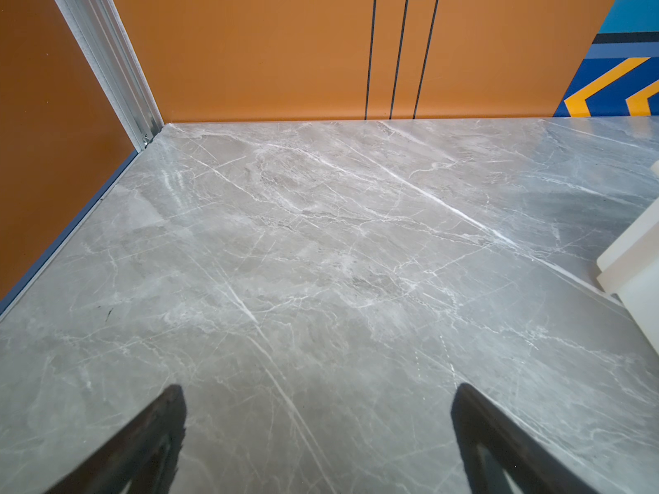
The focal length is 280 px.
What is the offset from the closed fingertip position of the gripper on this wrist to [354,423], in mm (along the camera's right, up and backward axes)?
(15, -42, -58)

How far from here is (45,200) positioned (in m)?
0.282

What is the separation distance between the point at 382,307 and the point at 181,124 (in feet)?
1.246

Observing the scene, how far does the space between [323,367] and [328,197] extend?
0.158 metres

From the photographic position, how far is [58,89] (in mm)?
295

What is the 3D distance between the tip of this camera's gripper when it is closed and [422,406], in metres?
0.090

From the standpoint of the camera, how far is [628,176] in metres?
0.288

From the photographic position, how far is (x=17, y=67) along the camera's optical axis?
256mm

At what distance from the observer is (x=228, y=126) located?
0.384 m

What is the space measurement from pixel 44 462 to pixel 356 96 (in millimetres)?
449

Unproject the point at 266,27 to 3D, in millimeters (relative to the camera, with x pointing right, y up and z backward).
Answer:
(-81, 263, -348)

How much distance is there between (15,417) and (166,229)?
149 millimetres

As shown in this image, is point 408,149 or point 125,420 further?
point 408,149

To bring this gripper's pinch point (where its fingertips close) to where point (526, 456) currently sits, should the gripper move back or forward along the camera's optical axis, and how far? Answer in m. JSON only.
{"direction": "back", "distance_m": 0.028}

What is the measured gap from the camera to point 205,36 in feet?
1.164

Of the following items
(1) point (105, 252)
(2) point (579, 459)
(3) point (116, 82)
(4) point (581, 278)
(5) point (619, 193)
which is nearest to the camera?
(2) point (579, 459)

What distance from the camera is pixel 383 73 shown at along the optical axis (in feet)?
1.257

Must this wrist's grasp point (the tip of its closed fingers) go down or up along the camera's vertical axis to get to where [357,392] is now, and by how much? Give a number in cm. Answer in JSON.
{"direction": "down", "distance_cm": 3.1}

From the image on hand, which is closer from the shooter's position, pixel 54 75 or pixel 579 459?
pixel 579 459

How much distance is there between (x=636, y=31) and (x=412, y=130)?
0.287 metres

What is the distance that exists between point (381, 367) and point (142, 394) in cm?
14.5

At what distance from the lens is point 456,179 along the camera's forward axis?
29.3 cm

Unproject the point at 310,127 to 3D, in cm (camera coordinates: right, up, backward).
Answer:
(-2.7, 15.3, -37.7)

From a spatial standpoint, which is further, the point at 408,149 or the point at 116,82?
the point at 116,82

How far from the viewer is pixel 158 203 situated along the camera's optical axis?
279 mm

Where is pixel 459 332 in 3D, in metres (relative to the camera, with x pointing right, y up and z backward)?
(0.086, -0.053, -0.186)

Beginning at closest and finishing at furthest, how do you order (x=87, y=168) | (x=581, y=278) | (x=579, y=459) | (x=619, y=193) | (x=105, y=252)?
(x=579, y=459) < (x=581, y=278) < (x=105, y=252) < (x=619, y=193) < (x=87, y=168)
